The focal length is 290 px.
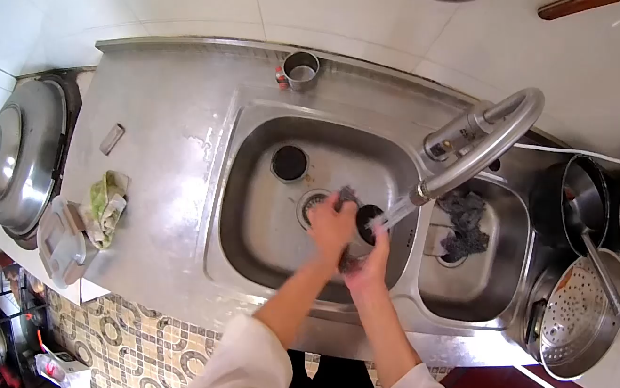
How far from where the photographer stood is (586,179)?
483 mm

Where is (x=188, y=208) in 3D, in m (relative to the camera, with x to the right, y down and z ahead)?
(-0.252, 0.026, 0.562)

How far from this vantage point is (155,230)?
0.563m

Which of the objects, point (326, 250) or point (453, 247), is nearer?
point (326, 250)

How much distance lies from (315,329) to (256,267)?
0.774 ft

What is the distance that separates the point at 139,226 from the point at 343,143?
51.8 centimetres

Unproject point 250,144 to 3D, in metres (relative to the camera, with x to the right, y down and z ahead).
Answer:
(-0.149, -0.123, 0.703)

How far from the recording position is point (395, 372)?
0.343 metres

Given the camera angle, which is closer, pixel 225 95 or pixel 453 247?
pixel 225 95

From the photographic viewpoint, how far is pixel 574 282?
0.515 m

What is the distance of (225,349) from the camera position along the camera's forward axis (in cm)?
27.5

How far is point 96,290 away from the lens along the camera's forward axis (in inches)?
30.90

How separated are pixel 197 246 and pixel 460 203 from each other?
62.4cm

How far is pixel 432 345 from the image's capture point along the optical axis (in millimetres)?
535

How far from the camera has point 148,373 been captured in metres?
1.283

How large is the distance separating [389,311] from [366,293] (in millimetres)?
44

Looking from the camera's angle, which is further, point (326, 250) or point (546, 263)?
point (546, 263)

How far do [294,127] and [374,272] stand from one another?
42.0 centimetres

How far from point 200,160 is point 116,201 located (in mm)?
219

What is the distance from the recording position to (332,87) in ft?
1.939

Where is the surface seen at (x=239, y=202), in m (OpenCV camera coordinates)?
(-0.179, 0.019, 0.722)
